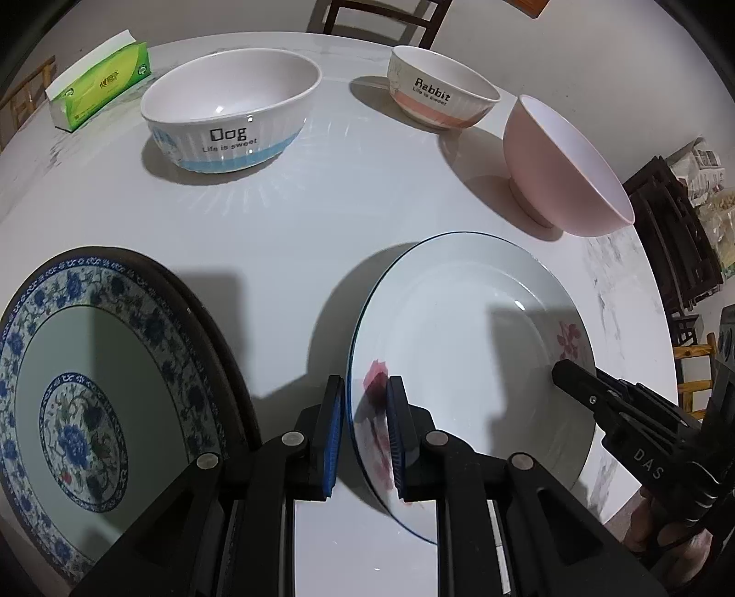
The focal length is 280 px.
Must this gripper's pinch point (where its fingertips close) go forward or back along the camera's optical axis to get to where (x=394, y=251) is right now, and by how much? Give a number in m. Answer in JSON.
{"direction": "forward", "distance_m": 0.035}

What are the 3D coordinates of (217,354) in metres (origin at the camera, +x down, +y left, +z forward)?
(0.016, 0.058, 0.098)

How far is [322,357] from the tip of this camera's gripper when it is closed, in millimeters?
25

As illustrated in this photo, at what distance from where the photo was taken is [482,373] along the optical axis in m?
0.15

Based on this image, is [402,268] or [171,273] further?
[402,268]

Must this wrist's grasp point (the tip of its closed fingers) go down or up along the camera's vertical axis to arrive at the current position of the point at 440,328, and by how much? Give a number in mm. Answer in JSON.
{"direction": "up", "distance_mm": 26}

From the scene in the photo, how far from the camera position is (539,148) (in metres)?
0.15

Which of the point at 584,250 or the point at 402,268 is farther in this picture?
the point at 584,250

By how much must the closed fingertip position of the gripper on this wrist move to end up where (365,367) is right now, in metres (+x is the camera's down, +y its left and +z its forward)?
(-0.011, 0.000, -0.010)

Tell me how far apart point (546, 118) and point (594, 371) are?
0.793 ft

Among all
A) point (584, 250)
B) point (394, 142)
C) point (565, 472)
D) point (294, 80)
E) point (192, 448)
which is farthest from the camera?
point (584, 250)

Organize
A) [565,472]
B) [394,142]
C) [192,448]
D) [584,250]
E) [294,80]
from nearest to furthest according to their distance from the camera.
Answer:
[192,448] → [565,472] → [294,80] → [394,142] → [584,250]

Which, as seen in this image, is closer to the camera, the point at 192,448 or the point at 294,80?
the point at 192,448

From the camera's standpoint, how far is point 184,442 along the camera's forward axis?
0.308ft

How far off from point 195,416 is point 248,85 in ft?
0.72

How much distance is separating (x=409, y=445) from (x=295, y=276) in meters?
0.10

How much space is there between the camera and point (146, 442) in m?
0.09

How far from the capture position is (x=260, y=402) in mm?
119

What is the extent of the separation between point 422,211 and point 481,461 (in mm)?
161

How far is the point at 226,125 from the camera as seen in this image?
10.0 cm

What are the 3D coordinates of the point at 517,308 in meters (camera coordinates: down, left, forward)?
(-0.003, -0.099, 0.167)

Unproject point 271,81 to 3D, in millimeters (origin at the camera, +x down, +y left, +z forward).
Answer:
(-171, 70, 148)

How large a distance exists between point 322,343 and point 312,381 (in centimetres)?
2.0

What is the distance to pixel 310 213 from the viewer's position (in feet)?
0.53

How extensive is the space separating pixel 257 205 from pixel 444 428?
16.3 cm

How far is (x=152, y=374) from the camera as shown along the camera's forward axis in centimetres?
9.8

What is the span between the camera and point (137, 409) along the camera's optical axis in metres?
0.09
